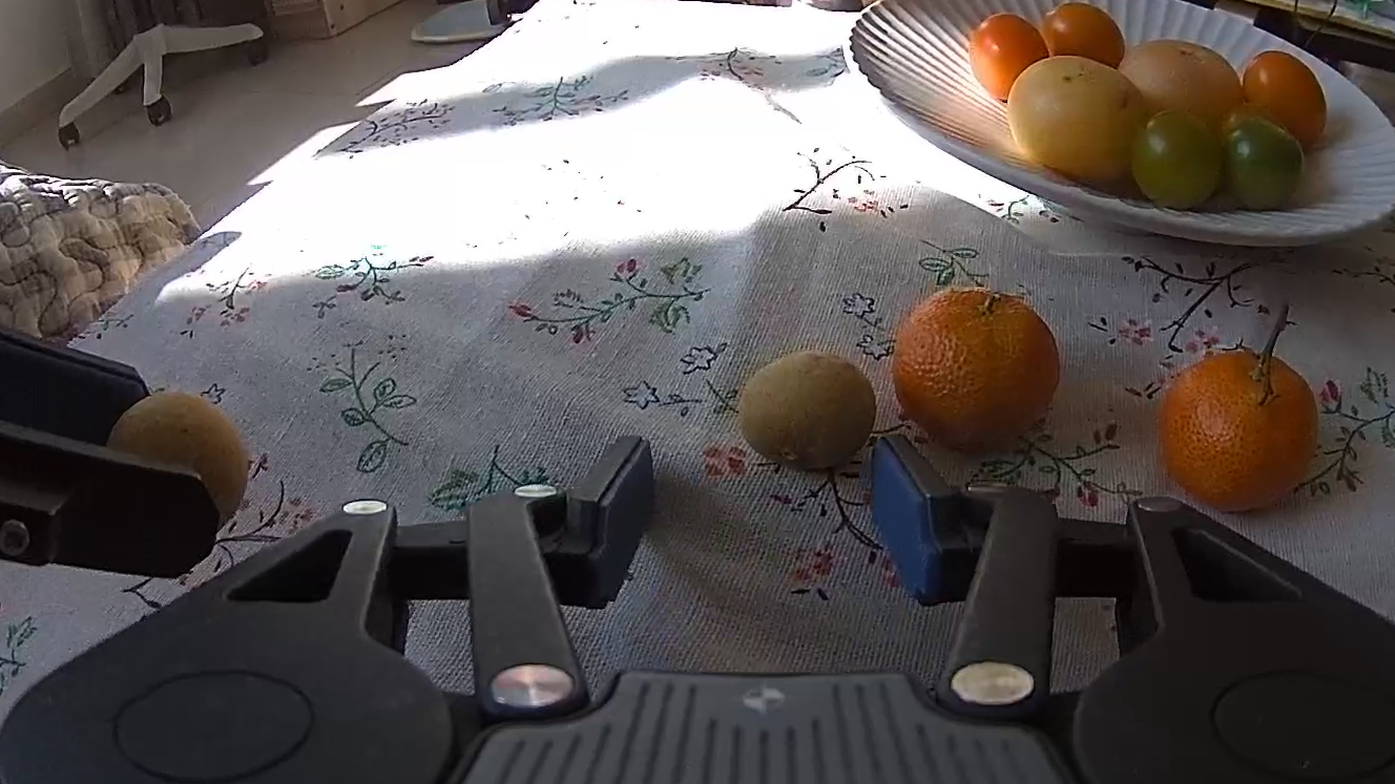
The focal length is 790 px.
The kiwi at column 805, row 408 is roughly 2.8 centimeters across.
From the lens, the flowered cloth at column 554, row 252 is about 22.6 centimeters away.
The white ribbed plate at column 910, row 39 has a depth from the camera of 28.4 centimeters.
